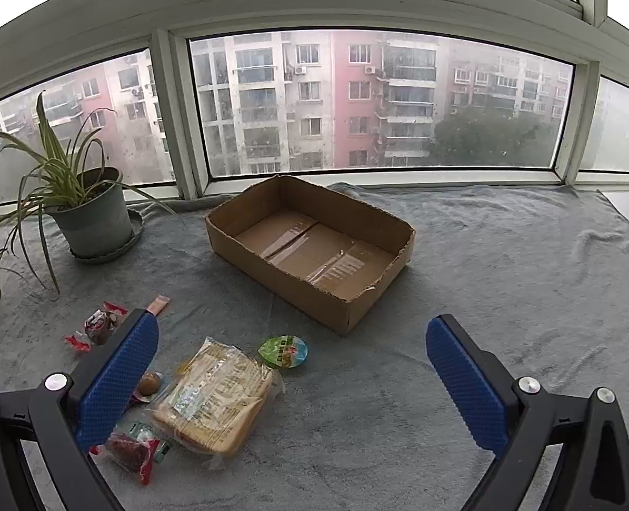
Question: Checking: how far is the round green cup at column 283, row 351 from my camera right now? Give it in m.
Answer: 0.332

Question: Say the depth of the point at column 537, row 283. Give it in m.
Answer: 0.413

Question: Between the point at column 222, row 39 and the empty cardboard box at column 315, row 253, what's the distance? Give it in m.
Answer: 0.389

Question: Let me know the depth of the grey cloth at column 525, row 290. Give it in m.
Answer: 0.405

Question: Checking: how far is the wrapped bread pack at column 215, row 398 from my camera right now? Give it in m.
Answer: 0.267

